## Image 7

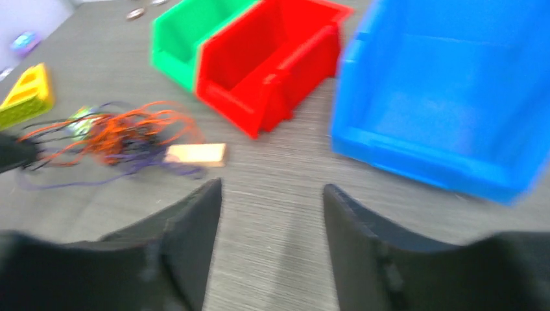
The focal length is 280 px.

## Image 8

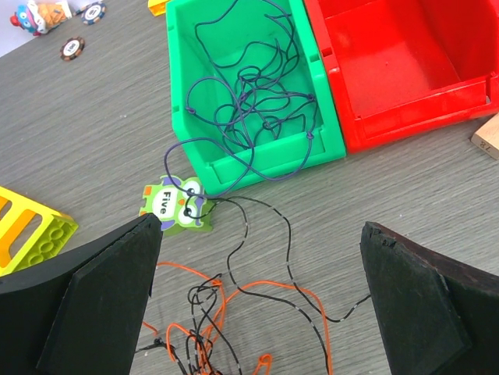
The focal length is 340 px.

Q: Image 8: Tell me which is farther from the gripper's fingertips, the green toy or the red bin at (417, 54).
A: red bin
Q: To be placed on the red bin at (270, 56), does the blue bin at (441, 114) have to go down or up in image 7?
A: up
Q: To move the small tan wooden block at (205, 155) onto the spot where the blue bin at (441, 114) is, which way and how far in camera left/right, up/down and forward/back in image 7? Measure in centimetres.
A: 26.4 right, 4.4 up and 2.6 back
